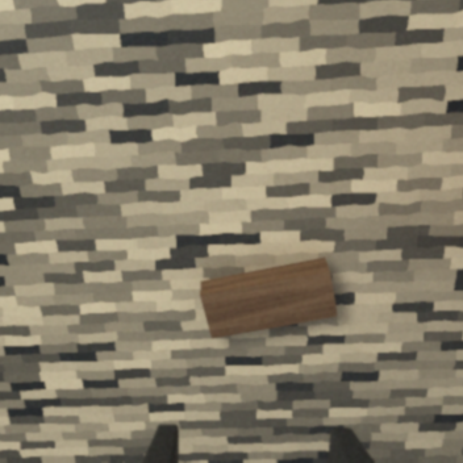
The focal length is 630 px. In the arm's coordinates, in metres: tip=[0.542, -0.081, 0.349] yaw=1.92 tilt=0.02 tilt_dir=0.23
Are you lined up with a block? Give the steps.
Block: at (268, 297)
Spot straight below the gripper: (231, 123)
Offset right in the picture ≈ 0.029 m
Offset up in the picture ≈ -0.121 m
Picture right, in the arm's axes = (cos(yaw), sin(yaw)) = (cos(1.92), sin(1.92)) = (-0.342, 0.940)
Picture up, in the arm's axes = (-sin(yaw), cos(yaw)) = (-0.940, -0.342)
Move = offset right * picture right + offset up * picture up = 0.029 * (-0.342, 0.940) + (-0.121) * (-0.940, -0.342) = (0.104, 0.069) m
Target = tip + move = (0.542, -0.081) + (0.104, 0.069) = (0.646, -0.012) m
Distance to move = sqrt(0.104^2 + 0.069^2) = 0.125 m
Lined up (within 0.02 m)? 0.125 >= 0.02, so no
